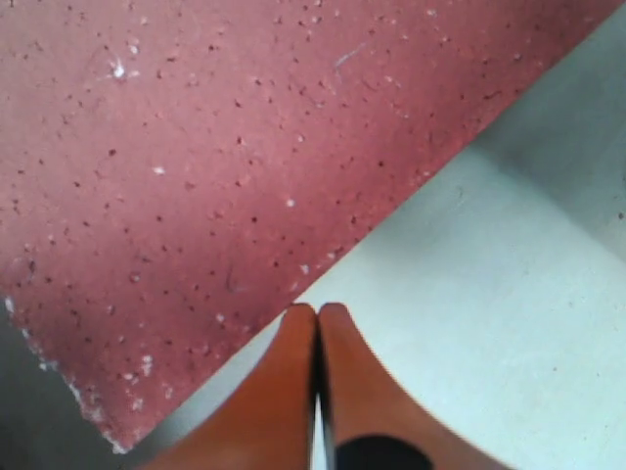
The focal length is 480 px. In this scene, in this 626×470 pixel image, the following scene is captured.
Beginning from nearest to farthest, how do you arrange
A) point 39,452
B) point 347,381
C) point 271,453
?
point 271,453 < point 347,381 < point 39,452

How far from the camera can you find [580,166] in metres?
0.172

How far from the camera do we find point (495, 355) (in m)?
0.166

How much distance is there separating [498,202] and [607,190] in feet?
0.128

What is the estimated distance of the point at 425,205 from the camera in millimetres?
170

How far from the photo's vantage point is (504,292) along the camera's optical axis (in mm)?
168

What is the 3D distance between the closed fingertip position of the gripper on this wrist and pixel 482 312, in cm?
7.4

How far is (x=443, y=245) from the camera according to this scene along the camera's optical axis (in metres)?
0.169

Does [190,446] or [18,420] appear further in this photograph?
[18,420]

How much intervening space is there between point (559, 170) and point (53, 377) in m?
0.187

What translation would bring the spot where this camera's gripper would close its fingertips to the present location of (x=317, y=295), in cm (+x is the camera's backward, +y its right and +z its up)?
(-4.6, 0.0, 0.4)

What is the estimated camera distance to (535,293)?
16.8 cm

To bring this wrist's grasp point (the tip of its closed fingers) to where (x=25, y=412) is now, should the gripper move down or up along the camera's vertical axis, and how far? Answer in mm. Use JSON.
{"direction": "down", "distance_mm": 34}

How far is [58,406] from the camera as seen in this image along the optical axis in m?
0.160

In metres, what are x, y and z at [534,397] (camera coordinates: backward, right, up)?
(-0.165, 0.076, -0.062)

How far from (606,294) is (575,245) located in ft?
0.065

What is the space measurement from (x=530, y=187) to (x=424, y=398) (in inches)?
3.22

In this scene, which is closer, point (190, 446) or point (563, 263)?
point (190, 446)

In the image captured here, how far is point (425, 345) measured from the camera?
165 mm

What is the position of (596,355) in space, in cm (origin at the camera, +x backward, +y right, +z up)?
(-16.7, 9.8, -4.9)

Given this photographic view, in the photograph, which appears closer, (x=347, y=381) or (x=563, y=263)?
(x=347, y=381)

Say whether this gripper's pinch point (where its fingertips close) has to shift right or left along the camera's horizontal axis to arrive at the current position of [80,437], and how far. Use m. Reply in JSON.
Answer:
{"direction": "left", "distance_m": 0.077}

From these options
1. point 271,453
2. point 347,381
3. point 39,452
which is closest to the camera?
point 271,453

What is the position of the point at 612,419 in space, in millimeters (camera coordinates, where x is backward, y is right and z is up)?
(-165, 103, -70)

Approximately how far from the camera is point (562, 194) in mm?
171

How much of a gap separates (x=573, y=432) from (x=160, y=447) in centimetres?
13.8

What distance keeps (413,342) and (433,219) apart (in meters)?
0.043
